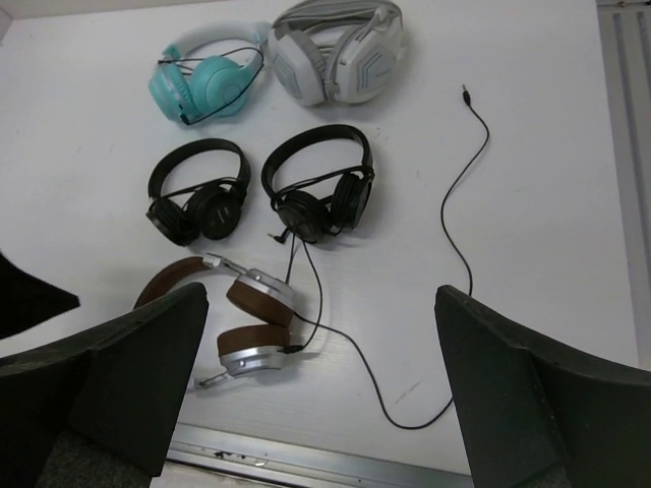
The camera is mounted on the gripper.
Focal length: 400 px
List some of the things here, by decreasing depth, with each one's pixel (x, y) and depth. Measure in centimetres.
- turquoise headphones: [218, 86]; 56.0 cm
- black headphones: [214, 209]; 49.9 cm
- white and gray headphones: [344, 51]; 49.5 cm
- black headphones: [304, 216]; 46.6 cm
- brown and silver headphones: [248, 349]; 41.8 cm

